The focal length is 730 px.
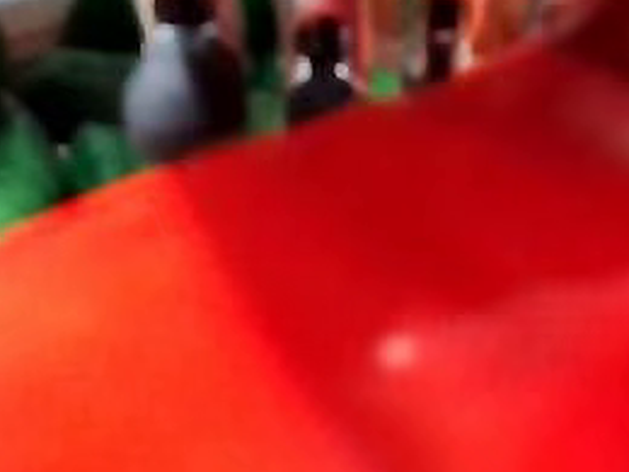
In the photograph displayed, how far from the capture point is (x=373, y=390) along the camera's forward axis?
2.00 inches

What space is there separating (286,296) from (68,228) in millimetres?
20

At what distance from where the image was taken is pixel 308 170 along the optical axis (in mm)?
61

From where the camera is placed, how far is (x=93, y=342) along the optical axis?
55 mm

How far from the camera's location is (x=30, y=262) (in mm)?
60

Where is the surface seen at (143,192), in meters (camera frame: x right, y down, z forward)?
(-0.014, -0.004, 0.063)

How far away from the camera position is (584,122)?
60mm

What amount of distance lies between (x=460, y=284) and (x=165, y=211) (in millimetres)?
24

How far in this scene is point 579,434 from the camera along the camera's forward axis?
0.052m

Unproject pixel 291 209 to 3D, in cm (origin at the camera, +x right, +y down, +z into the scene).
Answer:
(-0.2, -0.2, 5.9)

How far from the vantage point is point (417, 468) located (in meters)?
0.049

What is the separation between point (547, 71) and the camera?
62 mm

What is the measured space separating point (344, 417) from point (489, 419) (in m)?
0.010

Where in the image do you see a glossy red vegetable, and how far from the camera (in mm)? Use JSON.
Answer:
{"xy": [339, 417], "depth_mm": 50}

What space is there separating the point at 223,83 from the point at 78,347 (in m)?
0.033
